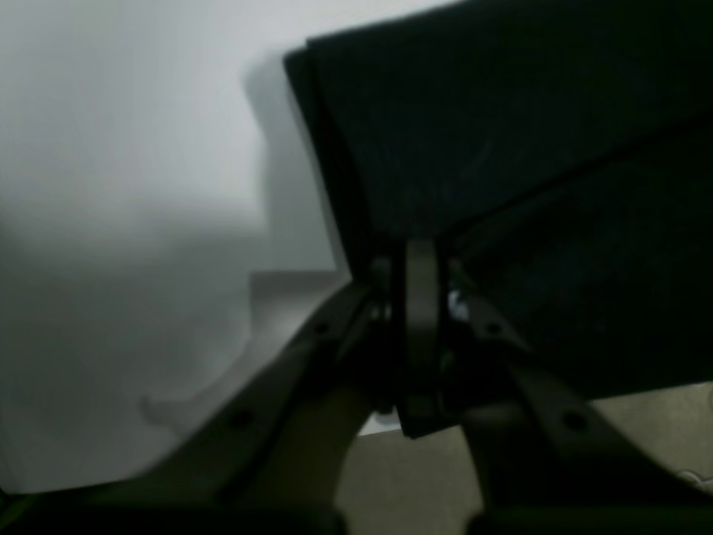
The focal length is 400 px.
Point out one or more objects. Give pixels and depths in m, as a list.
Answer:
- cloth (596, 186): 0.157 m

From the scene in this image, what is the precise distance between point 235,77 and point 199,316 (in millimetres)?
109

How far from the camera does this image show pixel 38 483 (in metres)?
0.263

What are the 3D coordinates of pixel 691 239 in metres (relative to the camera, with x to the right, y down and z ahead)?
(0.145, -0.012, 0.157)

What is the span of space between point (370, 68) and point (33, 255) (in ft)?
0.595

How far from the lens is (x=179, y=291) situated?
20.3 centimetres

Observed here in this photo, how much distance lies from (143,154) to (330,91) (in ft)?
0.282

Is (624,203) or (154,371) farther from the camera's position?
(154,371)

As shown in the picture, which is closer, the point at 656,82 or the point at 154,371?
the point at 656,82

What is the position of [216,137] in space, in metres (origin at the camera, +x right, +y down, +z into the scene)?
(-0.057, -0.054, 0.176)

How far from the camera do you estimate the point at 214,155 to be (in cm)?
17.9

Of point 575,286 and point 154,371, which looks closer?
point 575,286

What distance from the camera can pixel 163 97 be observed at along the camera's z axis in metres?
0.176

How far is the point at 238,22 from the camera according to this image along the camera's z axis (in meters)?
0.161

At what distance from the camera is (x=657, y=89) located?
14.5 centimetres

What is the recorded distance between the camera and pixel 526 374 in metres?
0.068

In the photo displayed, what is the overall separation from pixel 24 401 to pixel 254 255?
166 mm

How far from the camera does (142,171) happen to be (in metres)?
0.188
